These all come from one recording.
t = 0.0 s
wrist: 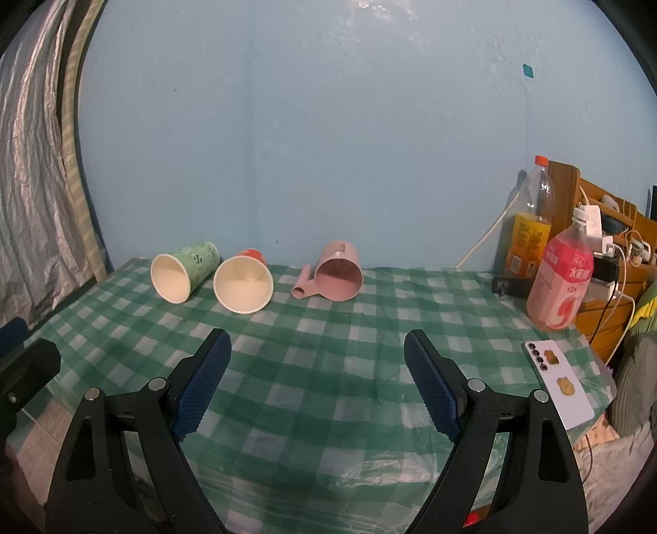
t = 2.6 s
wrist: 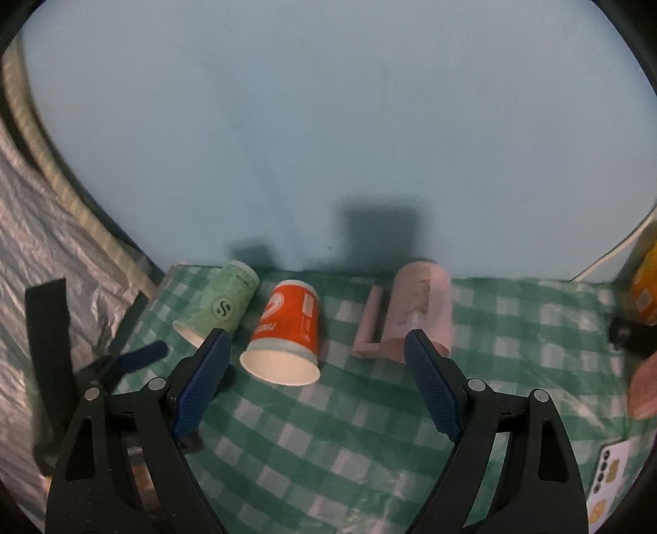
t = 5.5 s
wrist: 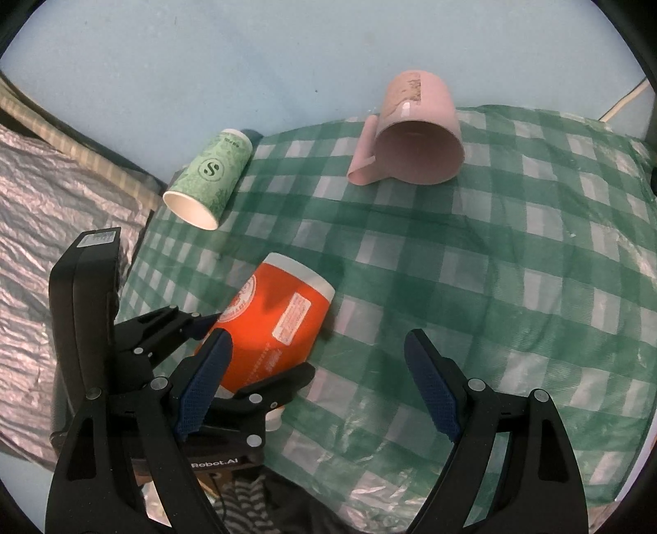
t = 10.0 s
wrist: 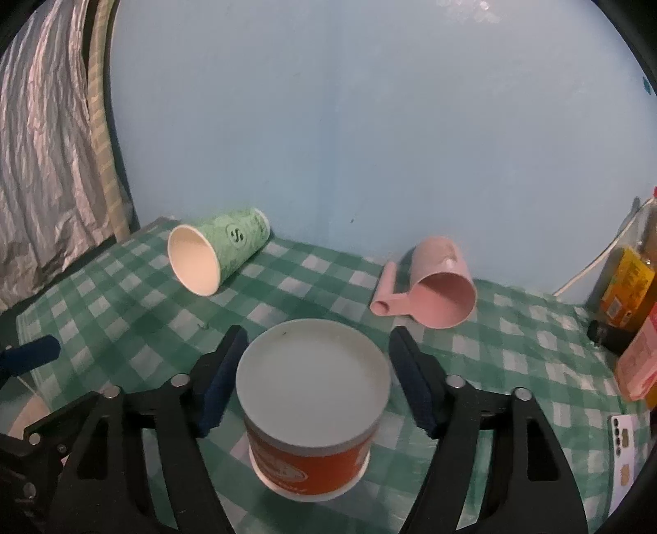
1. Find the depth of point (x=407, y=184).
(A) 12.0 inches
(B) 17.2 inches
A
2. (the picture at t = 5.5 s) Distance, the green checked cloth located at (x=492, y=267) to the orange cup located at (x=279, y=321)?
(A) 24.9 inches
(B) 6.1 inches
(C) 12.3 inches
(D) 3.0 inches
B
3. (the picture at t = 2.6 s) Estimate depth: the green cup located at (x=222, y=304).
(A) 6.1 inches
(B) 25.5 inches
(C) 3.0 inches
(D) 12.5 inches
D
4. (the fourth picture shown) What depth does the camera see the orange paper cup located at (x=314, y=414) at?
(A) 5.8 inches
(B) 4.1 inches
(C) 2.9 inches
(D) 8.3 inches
C
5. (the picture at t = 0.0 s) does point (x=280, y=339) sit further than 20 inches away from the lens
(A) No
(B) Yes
A
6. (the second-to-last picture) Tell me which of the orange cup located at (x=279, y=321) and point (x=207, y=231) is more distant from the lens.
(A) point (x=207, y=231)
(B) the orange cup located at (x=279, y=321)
A
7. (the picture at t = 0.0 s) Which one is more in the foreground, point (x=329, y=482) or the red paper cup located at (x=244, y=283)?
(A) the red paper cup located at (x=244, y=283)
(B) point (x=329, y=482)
B
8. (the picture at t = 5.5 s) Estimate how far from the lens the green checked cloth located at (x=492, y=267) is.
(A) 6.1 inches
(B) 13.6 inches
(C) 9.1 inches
A
